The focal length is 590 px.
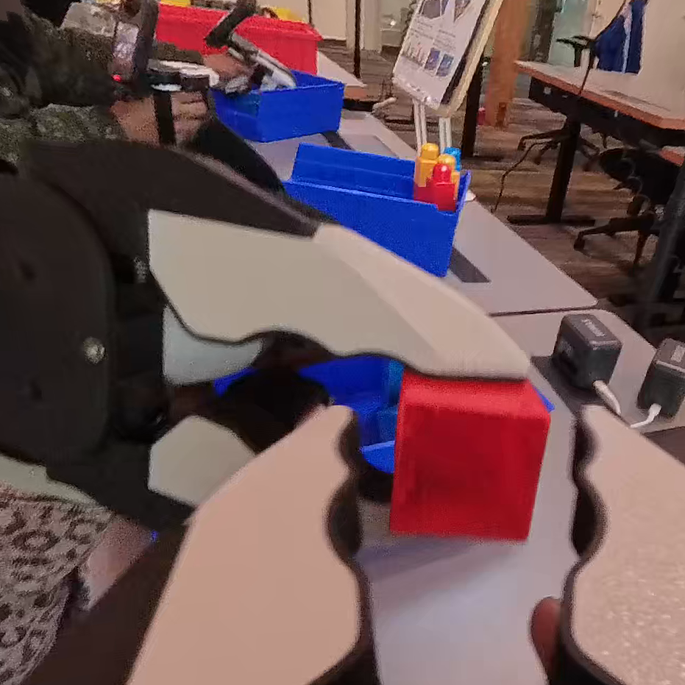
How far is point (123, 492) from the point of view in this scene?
0.177 meters

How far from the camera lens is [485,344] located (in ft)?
0.429

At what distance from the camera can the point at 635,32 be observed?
4.097 m

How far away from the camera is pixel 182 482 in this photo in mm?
168

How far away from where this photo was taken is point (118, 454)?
0.174 meters

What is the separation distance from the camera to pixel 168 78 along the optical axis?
3.761 feet

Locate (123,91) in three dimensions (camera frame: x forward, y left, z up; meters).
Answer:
(1.201, 0.340, 0.400)

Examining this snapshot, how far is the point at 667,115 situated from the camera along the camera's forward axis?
2136 mm

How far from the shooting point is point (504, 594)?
15.86 inches

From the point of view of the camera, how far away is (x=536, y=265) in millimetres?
951
